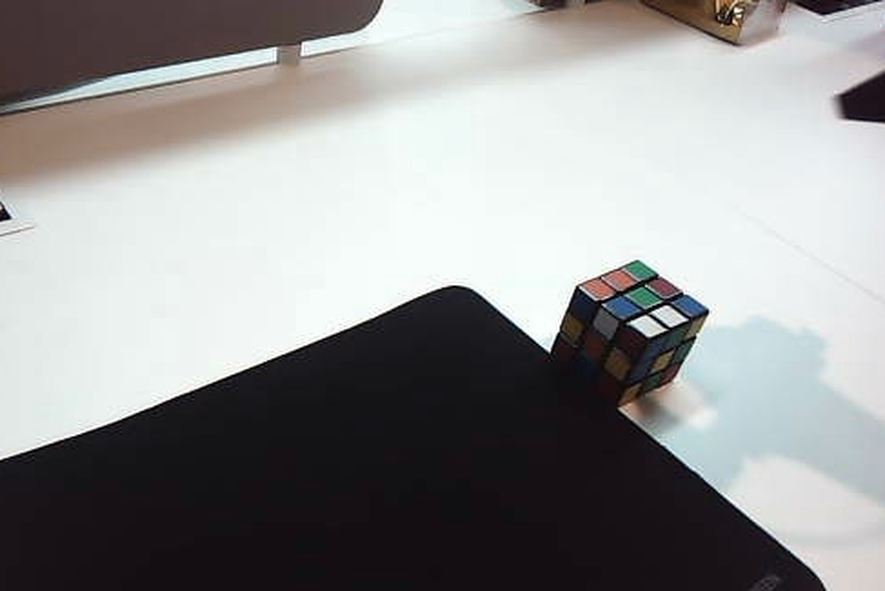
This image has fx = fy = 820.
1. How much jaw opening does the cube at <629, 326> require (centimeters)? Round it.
8cm
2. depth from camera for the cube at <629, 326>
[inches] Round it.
19in
